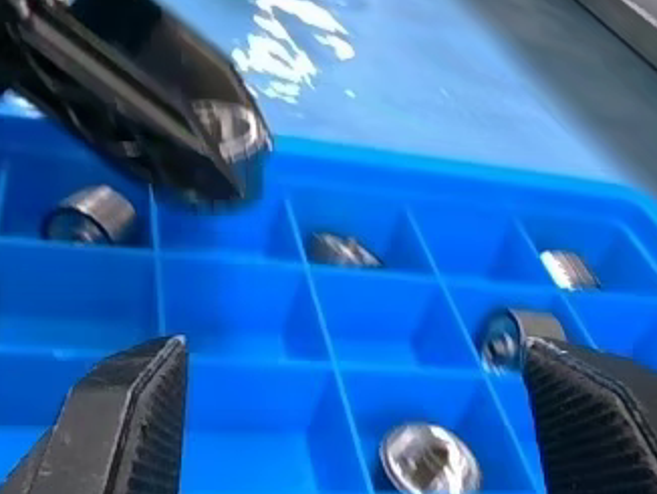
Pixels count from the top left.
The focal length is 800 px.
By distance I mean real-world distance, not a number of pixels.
spatial distance the point at (200, 291) to the point at (329, 160): 7.8cm.
closest to lens, the point at (381, 464) or the point at (587, 152): The point at (381, 464).
sensor-to-point at (329, 160) distance: 31.4cm.
the point at (619, 384) z-depth: 8.3cm.
